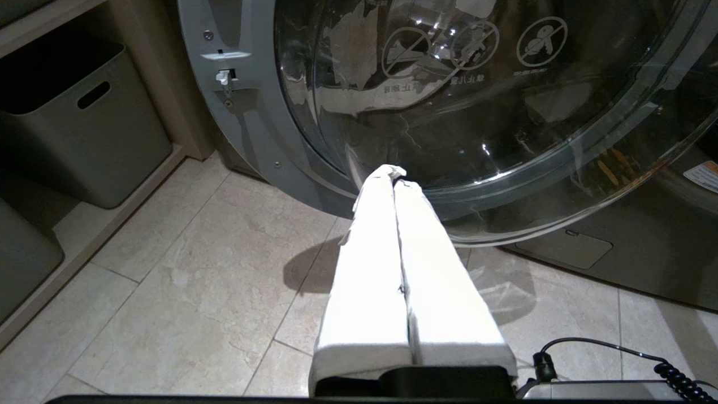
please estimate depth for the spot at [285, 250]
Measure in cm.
90.7 centimeters
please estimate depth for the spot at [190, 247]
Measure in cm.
91.1 centimeters
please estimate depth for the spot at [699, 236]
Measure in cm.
65.8 centimeters
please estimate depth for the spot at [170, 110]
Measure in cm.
92.9 centimeters
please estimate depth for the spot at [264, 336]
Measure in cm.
77.4 centimeters
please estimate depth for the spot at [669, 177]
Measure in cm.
60.4 centimeters
